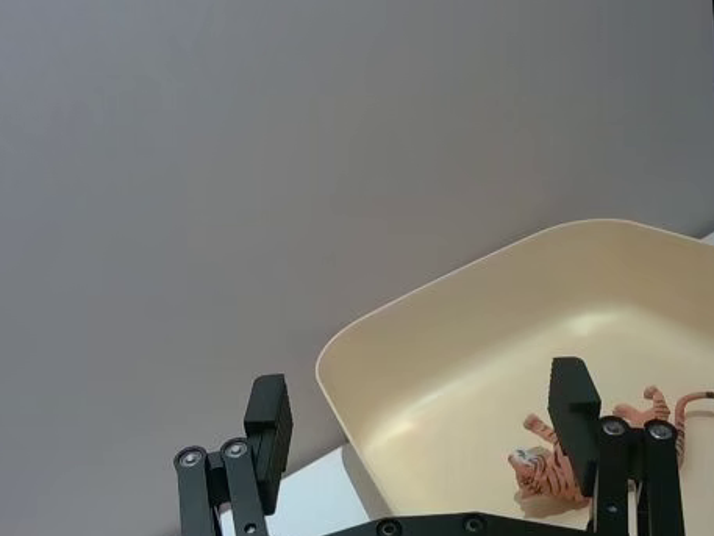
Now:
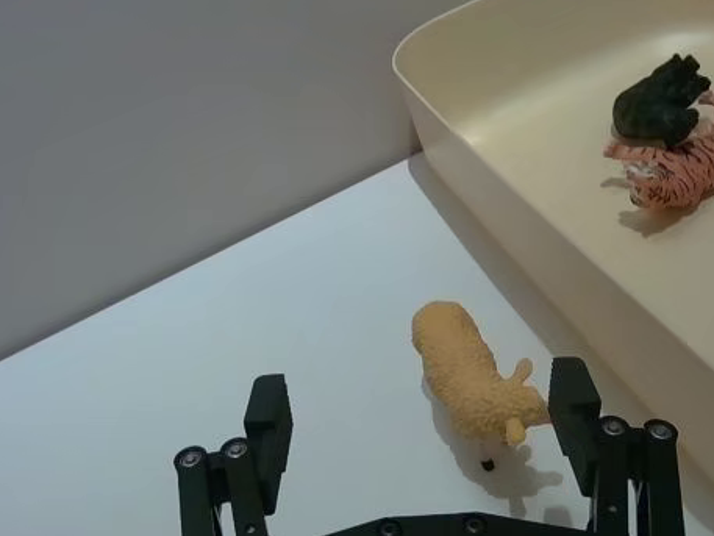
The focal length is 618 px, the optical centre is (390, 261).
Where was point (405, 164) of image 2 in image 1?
[339, 452]
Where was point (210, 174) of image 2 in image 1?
[134, 484]
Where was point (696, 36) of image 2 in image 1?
[605, 317]
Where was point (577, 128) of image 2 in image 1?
[498, 417]
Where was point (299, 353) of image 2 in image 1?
out of view
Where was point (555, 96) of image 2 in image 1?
[478, 380]
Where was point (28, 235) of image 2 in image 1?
out of view
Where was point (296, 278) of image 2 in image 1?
out of view
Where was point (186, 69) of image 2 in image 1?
[113, 390]
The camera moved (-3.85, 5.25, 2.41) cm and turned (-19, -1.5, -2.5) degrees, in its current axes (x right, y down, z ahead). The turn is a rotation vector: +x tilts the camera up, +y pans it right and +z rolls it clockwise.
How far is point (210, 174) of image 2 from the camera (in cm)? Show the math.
Match in image 1: (134, 484)
Lens distortion: small
Corrected for the turn = (134, 484) rotated by (19, 1.5, 2.5) degrees = (162, 259)
Parallax in y = 259 - 174 = 85 px
Pixels from centre = 259 - 261 = -2 px
Depth = (focal length * move down - pixels from centre * move ahead) / parallax = (618 * 5.25 - (-2) * 2.41) / 85 = (3244.5 - (-4.82)) / 85 = 3249.32 / 85 = 38.2 cm
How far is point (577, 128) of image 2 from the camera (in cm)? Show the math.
Match in image 1: (498, 417)
Lens distortion: small
Corrected for the turn = (498, 417) rotated by (19, 1.5, 2.5) degrees = (509, 214)
Parallax in y = 214 - 128 = 86 px
Pixels from centre = 214 - 261 = -47 px
Depth = (focal length * move down - pixels from centre * move ahead) / parallax = (618 * 5.25 - (-47) * 2.41) / 86 = (3244.5 - (-113.27)) / 86 = 3357.77 / 86 = 39.0 cm
